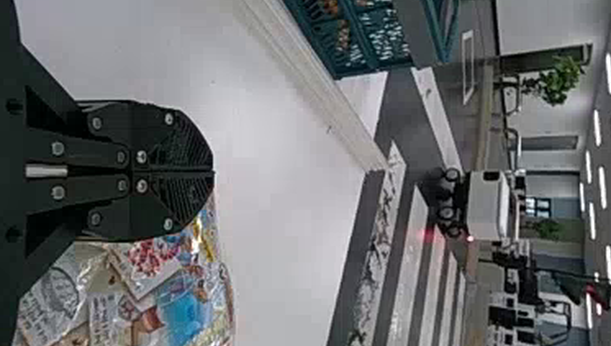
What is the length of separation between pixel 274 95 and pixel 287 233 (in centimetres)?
16.2

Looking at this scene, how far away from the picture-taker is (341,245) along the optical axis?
54.2cm

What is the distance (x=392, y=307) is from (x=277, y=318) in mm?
2711

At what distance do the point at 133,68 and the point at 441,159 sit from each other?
436.2 cm

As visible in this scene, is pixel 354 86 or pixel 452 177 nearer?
pixel 354 86

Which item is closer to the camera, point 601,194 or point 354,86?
point 354,86

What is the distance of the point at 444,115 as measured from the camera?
173.60 inches

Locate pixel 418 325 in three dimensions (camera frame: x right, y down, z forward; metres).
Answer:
(1.121, 1.510, 3.473)

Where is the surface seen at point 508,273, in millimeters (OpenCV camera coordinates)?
(4539, 2235, 7707)

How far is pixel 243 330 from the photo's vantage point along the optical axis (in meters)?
0.366

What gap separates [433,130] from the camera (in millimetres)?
3895

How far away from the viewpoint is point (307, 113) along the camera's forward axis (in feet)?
1.515

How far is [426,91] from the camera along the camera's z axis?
3664 millimetres

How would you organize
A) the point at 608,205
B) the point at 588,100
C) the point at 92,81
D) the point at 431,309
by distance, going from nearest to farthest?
the point at 92,81 → the point at 431,309 → the point at 608,205 → the point at 588,100

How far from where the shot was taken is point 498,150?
828.7cm

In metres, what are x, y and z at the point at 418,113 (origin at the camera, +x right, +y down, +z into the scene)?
(1.117, -0.583, 3.450)

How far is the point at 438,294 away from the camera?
13.660 ft

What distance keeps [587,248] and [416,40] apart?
14.032m

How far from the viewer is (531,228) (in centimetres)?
1253.5

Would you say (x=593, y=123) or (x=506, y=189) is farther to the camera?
(x=593, y=123)

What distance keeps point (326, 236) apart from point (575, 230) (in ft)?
48.695

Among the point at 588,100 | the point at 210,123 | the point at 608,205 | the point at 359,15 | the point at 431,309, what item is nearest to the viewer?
the point at 210,123

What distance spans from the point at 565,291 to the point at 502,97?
4.876 m
